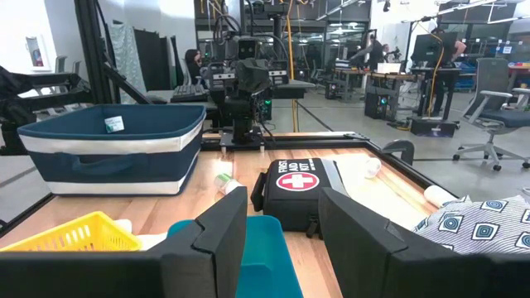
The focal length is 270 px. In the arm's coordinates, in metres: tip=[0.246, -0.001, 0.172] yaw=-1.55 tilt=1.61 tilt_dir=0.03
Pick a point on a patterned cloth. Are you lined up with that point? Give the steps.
Patterned cloth: pixel (479, 227)
Spot straight below the gripper: below the picture
Error right in the picture ≈ 0.182 m
Error up in the picture ≈ 0.105 m
Picture right, in the arm's axes = (cos(yaw), sin(yaw)) = (cos(-1.55), sin(-1.55)) = (0.021, -1.000)
Picture up, in the arm's axes = (-sin(yaw), cos(yaw)) = (1.000, 0.021)
Move = error right * picture right + error up * picture up = 0.182 * (0.021, -1.000) + 0.105 * (1.000, 0.021) = (0.109, -0.180) m
New position = tip + move = (0.246, -0.001) + (0.109, -0.180) = (0.355, -0.181) m
Length of the move = sqrt(0.109^2 + (-0.180)^2) = 0.210 m
Lined up (within 0.02 m)? 0.210 >= 0.02, so no
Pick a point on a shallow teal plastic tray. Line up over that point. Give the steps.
Shallow teal plastic tray: pixel (267, 281)
Spot straight below the gripper: below the picture
Error right in the picture ≈ -0.001 m
Error up in the picture ≈ 0.148 m
Picture right, in the arm's axes = (cos(yaw), sin(yaw)) = (cos(-1.55), sin(-1.55)) = (0.021, -1.000)
Picture up, in the arm's axes = (-sin(yaw), cos(yaw)) = (1.000, 0.021)
Move = error right * picture right + error up * picture up = -0.001 * (0.021, -1.000) + 0.148 * (1.000, 0.021) = (0.148, 0.004) m
New position = tip + move = (0.246, -0.001) + (0.148, 0.004) = (0.394, 0.003) m
Length of the move = sqrt(0.148^2 + 0.004^2) = 0.148 m
Lined up before moving (within 0.02 m)? 0.148 >= 0.02, so no
